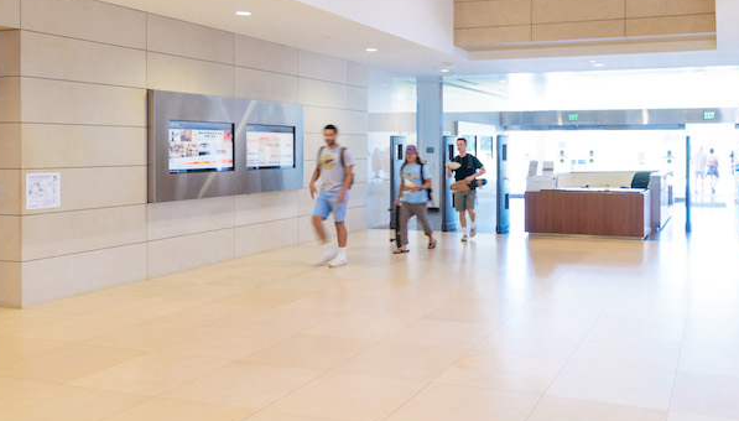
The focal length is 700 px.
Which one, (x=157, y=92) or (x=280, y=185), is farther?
(x=280, y=185)

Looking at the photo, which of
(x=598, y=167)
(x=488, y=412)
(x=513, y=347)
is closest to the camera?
(x=488, y=412)

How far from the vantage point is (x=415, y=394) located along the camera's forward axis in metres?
4.64

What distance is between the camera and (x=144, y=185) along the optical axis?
28.6ft

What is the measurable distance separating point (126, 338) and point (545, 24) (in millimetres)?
7421

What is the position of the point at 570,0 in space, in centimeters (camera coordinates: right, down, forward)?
(312, -326, 1028)

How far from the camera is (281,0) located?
7.54 meters

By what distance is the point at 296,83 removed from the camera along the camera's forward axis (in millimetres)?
11005

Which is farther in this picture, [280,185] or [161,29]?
[280,185]

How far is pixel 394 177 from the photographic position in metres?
12.7

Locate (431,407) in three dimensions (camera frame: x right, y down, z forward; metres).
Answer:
(0.40, 1.18, 4.40)

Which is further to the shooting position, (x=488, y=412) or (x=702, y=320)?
(x=702, y=320)

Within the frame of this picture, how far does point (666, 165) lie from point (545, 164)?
656cm

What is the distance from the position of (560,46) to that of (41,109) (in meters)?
7.36

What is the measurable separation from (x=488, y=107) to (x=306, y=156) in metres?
6.22

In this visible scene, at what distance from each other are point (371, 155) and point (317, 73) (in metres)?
2.25

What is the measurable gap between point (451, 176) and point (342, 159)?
2896 mm

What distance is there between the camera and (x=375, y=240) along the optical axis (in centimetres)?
1199

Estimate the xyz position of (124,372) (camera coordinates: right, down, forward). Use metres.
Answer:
(-1.65, 1.09, 5.41)

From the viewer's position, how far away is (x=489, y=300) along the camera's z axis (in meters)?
7.19

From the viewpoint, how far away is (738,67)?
12686mm

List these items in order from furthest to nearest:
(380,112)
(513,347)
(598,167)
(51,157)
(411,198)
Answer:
(598,167) > (380,112) > (411,198) > (51,157) > (513,347)

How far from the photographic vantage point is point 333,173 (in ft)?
30.9
